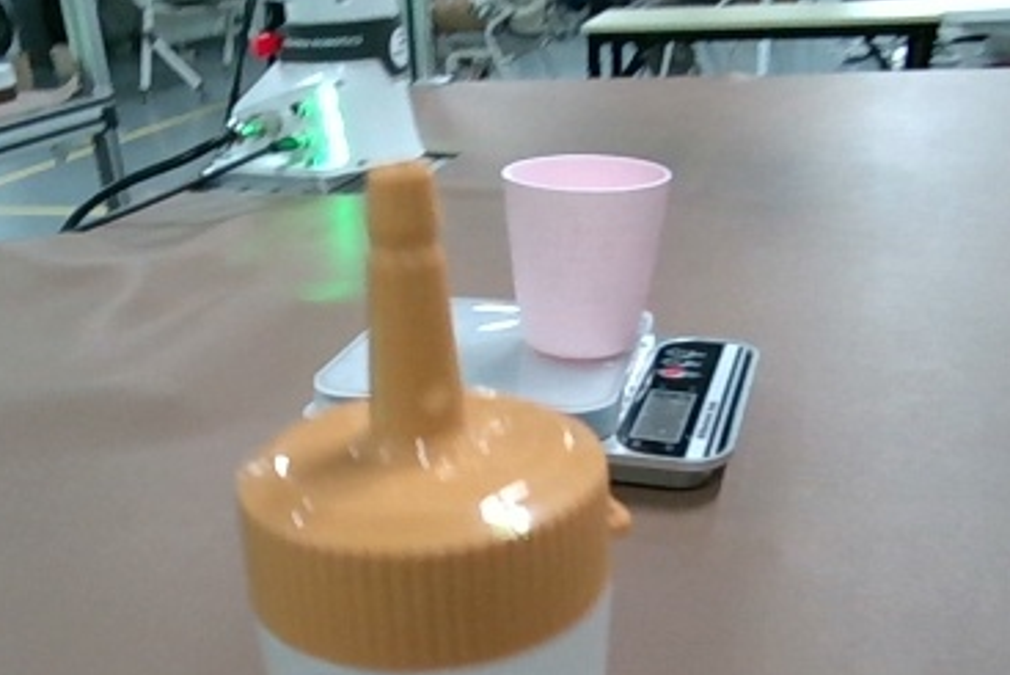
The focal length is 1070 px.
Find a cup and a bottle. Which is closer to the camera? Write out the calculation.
Cup: at (584, 210), depth ≈ 46.0 cm
Bottle: at (430, 522), depth ≈ 13.0 cm
Comparison: 13.0 < 46.0
Closer to the camera: bottle
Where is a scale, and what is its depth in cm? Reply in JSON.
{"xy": [661, 403], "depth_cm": 49.9}
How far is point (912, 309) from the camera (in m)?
0.65
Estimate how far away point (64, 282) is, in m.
0.81
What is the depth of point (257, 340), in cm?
66.5
